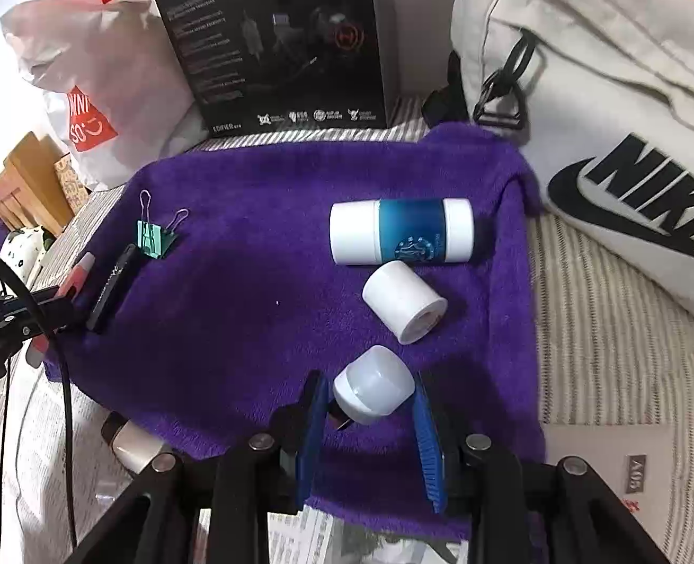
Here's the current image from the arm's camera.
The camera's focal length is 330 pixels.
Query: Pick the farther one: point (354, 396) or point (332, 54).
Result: point (332, 54)
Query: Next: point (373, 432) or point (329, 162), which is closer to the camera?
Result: point (373, 432)
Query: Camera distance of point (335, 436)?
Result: 141 mm
